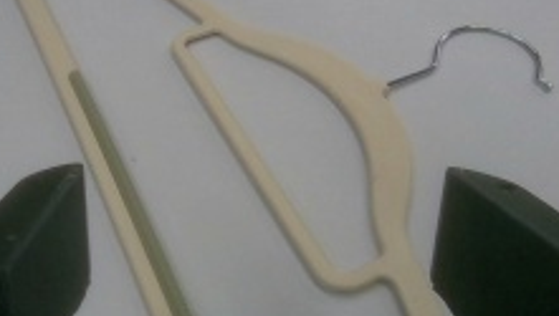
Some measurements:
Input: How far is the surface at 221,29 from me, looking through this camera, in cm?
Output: 27.4 cm
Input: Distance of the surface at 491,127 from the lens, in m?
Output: 0.241 m
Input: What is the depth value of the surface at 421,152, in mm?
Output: 231 mm
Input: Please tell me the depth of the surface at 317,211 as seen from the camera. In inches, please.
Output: 8.3 in
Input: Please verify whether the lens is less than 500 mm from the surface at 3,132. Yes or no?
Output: yes
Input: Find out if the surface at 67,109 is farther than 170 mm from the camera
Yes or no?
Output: yes
